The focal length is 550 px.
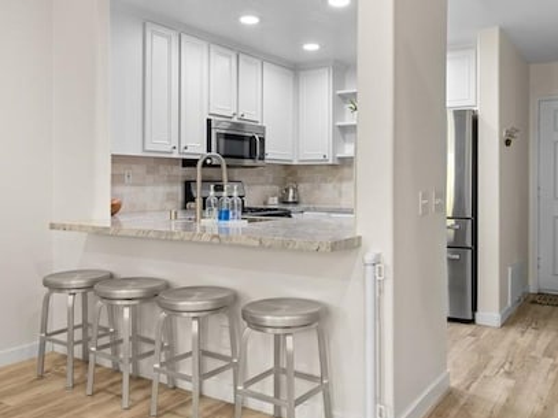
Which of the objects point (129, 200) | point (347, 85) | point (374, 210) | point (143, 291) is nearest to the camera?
point (374, 210)

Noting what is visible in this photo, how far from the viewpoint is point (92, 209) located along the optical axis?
3.40 metres

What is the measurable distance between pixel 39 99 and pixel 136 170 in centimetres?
110

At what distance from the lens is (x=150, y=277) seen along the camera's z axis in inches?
122

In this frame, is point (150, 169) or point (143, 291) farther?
point (150, 169)

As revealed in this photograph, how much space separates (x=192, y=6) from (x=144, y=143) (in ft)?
3.43

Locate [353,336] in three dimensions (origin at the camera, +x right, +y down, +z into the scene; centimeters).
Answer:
(33, 56, 243)

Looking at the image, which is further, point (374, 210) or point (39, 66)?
point (39, 66)

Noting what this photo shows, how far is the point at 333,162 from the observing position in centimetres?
566

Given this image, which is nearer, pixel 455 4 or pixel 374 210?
pixel 374 210

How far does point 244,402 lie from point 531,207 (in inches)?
164

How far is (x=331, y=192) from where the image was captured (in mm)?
6065

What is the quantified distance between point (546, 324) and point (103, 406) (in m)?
3.45

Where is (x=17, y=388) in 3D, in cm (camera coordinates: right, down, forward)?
(-141, 96, 304)

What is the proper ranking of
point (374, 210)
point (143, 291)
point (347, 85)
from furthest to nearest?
point (347, 85)
point (143, 291)
point (374, 210)

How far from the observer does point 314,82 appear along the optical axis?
5.70 meters

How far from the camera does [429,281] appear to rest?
9.15 ft

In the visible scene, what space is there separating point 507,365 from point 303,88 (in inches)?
136

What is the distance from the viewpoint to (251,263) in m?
2.72

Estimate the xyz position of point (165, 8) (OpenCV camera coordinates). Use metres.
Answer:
(-0.81, -1.43, 3.87)

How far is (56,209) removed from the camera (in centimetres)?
355

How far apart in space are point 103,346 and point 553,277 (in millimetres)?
4601

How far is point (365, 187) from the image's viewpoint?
2.38m
